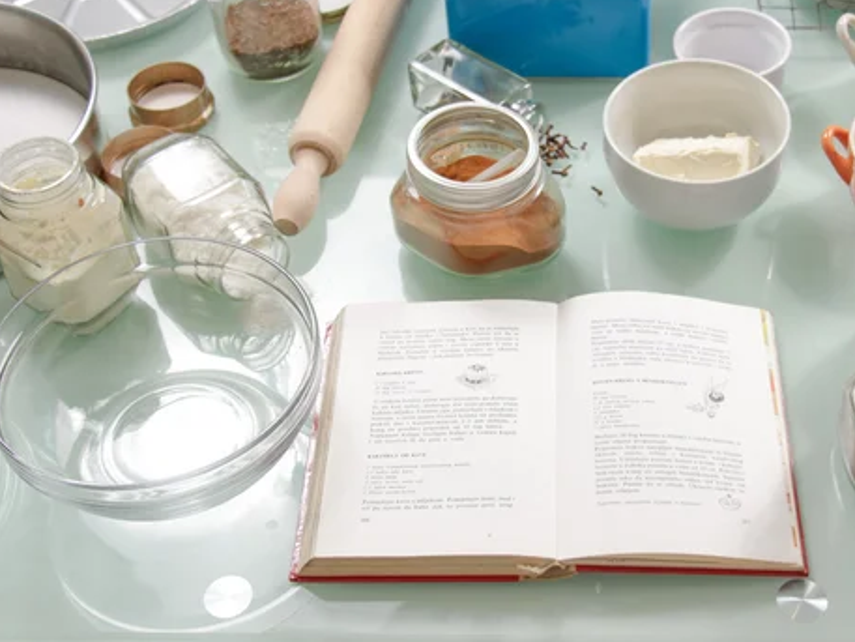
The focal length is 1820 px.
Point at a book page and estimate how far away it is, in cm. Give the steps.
Position in the image: (670, 431)
Edges: (618, 294), (717, 556)
Span in pixels = √((717 - 618)² + (556 - 294)²) = 280 px
True span ≈ 16.8 cm
Depth = focal length · true span / span in pixels = 1820 · 16.8 / 280 = 109.2 cm
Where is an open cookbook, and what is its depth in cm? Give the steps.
Position in the image: (549, 442)
Edges: (313, 450), (784, 435)
Span in pixels = √((784 - 313)² + (450 - 435)²) = 471 px
True span ≈ 28.2 cm
Depth = focal length · true span / span in pixels = 1820 · 28.2 / 471 = 109.0 cm
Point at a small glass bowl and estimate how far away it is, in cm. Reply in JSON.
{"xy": [154, 380], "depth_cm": 117.7}
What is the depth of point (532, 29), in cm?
131.7
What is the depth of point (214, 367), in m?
1.184
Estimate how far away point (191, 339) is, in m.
1.197
